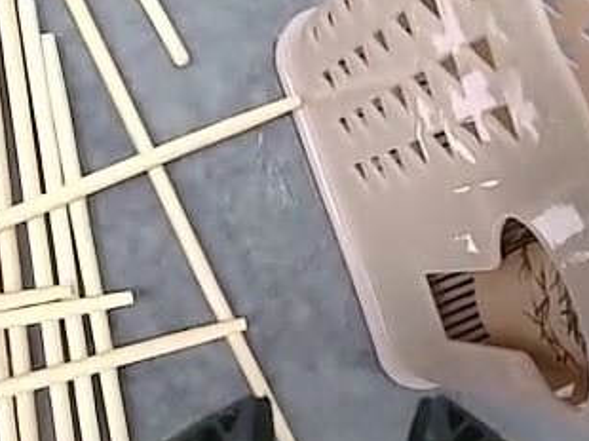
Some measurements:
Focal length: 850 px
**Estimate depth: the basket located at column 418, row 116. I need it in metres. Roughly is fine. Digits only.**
0.23

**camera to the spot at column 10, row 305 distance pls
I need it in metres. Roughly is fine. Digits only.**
0.27

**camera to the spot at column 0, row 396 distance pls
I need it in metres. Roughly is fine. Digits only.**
0.27

